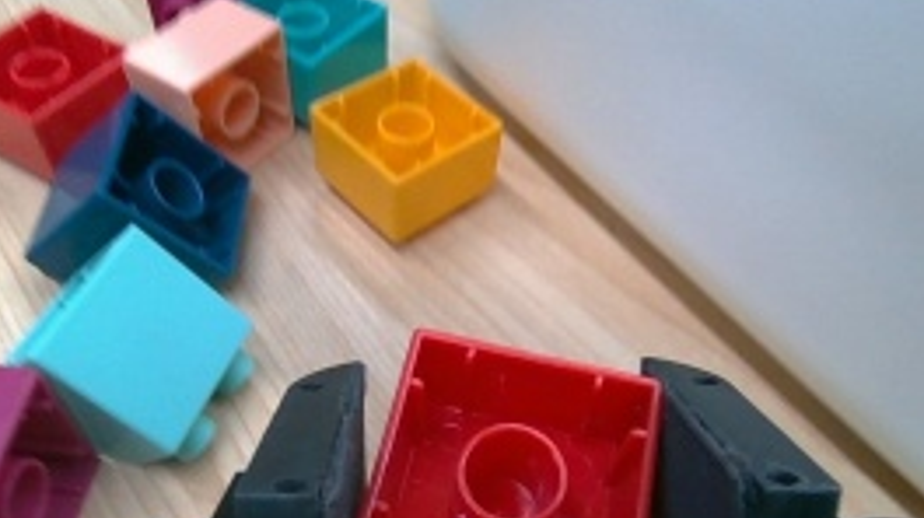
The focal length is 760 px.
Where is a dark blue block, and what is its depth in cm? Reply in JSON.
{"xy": [138, 176], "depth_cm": 16.2}
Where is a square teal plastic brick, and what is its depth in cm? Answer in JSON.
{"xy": [134, 341], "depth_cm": 13.2}
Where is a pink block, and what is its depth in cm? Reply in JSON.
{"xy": [208, 68], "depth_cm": 16.3}
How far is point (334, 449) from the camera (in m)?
0.080
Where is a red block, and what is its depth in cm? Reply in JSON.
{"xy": [36, 82], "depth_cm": 17.3}
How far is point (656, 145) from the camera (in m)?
0.154
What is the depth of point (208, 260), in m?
0.156
